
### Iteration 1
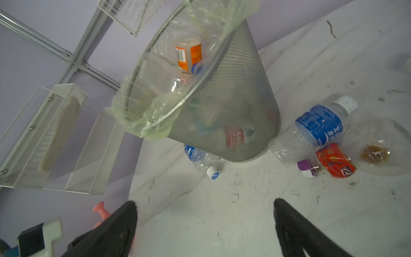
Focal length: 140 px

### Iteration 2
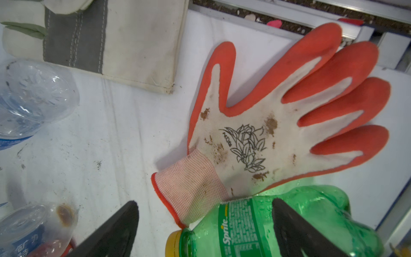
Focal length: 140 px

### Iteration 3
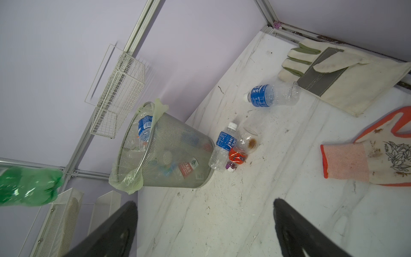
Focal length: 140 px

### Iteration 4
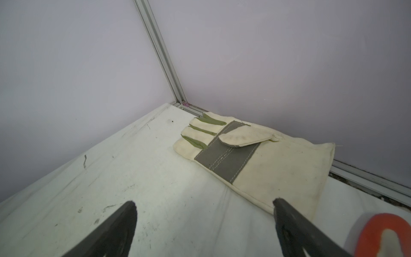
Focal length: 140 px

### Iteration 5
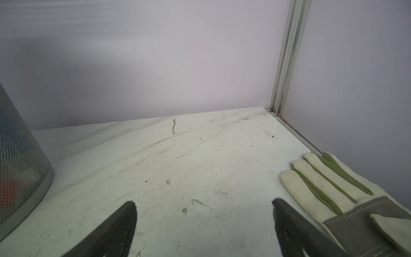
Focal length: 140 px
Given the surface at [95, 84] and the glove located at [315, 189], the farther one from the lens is the surface at [95, 84].
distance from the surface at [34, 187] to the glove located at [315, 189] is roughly 412 mm
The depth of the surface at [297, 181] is 222 mm.
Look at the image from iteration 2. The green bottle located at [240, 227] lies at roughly 113 mm from the camera.
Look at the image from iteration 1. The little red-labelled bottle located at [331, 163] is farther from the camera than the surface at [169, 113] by 76 mm.
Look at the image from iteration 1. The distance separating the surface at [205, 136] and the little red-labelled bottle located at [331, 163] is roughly 211 mm.
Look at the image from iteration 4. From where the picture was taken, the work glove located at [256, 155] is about 218 mm away.
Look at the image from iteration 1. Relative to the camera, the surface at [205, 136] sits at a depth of 233 mm.
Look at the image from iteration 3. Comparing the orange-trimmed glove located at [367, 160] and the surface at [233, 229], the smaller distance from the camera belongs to the orange-trimmed glove located at [367, 160].
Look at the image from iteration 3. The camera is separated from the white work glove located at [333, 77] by 362 mm.
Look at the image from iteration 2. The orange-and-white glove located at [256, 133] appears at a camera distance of 125 mm.
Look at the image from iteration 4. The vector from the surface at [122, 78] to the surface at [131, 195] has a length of 344 mm.
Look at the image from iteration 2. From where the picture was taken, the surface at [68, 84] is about 184 mm away.
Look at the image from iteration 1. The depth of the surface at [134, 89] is 315 mm.
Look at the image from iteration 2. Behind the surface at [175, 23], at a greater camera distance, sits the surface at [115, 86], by 31 mm.
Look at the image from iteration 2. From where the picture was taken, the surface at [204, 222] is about 134 mm away.
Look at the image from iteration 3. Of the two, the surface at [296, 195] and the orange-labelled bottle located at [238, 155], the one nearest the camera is the surface at [296, 195].
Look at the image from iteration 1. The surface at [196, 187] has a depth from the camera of 448 mm.
